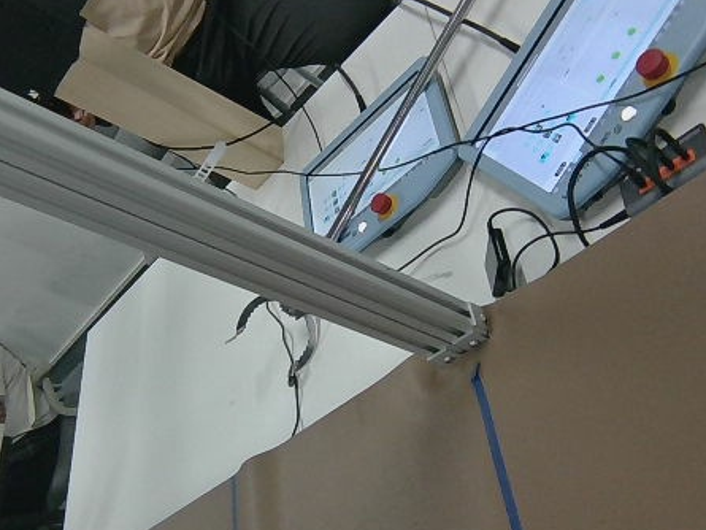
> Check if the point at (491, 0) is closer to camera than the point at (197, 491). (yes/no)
Yes
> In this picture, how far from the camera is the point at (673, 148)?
66.1 centimeters, roughly.
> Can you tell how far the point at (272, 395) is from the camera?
The point at (272, 395) sits about 110.3 centimeters away.
